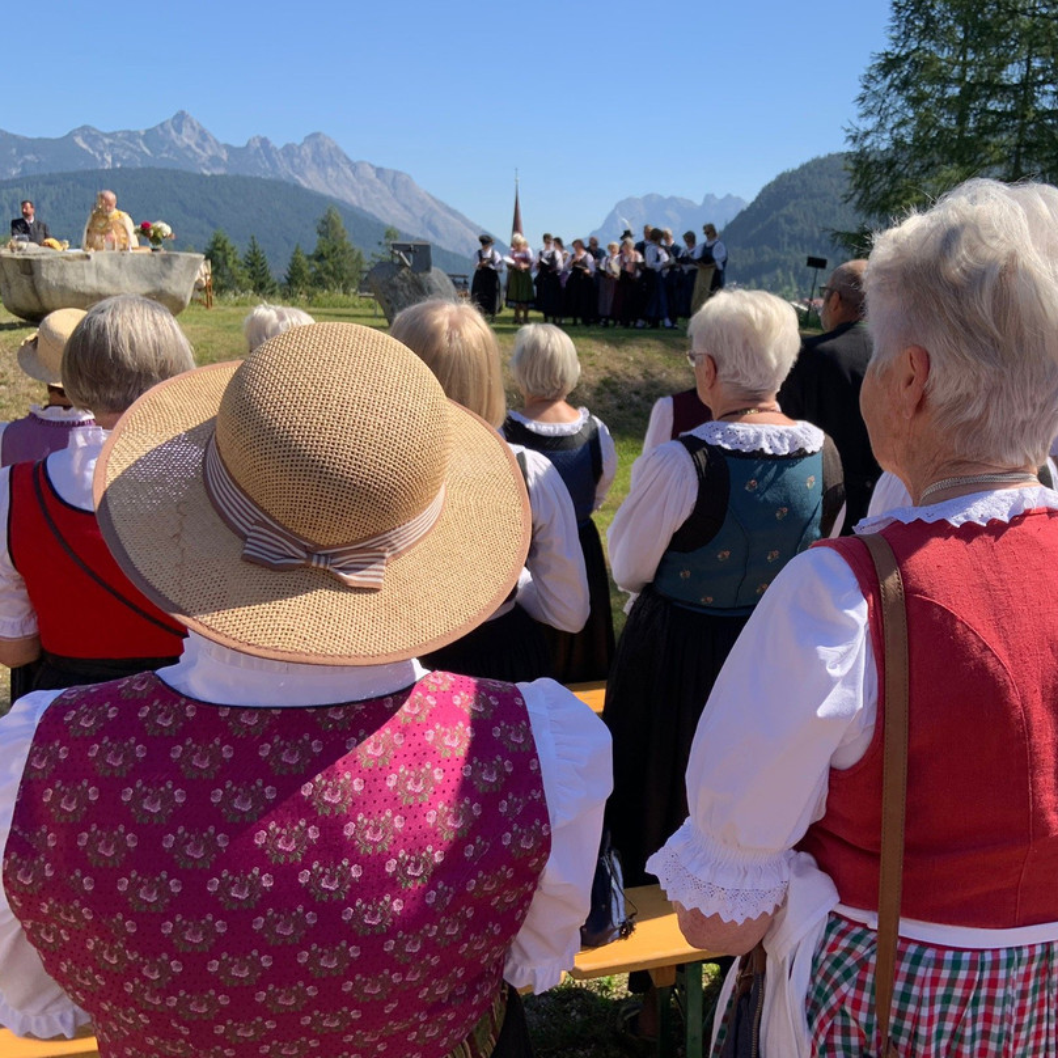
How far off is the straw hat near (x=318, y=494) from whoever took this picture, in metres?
Approx. 0.979 metres
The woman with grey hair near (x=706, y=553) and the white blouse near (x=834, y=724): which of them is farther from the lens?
The woman with grey hair
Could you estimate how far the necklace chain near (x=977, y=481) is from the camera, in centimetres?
Approx. 111.3 centimetres
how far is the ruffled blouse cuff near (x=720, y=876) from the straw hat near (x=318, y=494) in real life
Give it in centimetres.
Approx. 45.0 centimetres
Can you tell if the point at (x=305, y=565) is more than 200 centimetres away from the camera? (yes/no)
No
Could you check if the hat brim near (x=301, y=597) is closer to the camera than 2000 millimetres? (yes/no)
Yes
